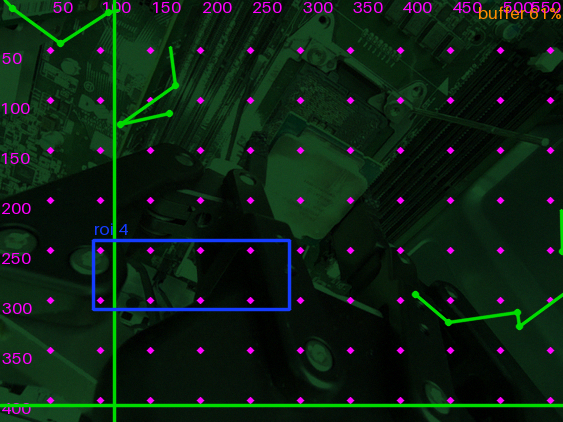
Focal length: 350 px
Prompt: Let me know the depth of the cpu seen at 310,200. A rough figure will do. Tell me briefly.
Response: The camera is 149 mm from the cpu seen at 310,200.

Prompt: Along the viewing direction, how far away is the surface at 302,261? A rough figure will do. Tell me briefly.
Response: The surface at 302,261 sits about 82 mm away.

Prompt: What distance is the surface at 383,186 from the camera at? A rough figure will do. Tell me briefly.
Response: I'd estimate 196 mm.

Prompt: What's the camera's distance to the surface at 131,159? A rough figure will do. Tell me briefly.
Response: The depth is 92 mm.

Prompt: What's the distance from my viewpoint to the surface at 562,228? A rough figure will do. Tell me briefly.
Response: Approximately 145 mm.

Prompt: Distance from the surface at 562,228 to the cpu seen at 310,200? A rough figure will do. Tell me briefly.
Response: Approximately 107 mm.

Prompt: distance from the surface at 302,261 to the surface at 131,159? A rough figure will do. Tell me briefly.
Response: roughly 52 mm

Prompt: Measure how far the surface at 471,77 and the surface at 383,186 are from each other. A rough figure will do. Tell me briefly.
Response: I'd say 68 mm.

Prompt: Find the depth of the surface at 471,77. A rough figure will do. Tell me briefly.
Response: Somewhere near 164 mm.

